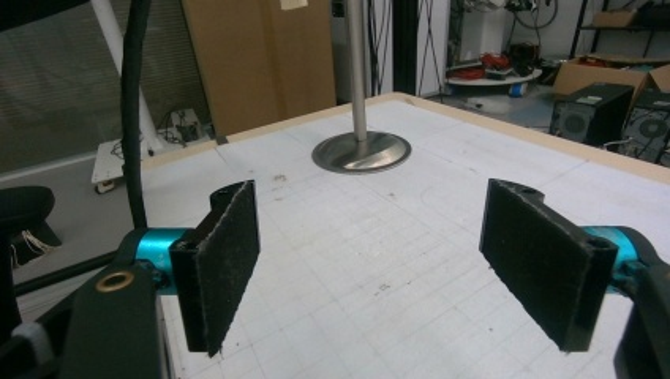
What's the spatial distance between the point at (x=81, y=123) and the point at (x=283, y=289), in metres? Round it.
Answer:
roughly 2.7 meters
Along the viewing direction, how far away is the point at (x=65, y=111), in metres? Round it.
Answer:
roughly 2.2 meters
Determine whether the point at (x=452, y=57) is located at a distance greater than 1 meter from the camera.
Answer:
yep
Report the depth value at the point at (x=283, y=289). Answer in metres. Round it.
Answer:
roughly 0.3 meters
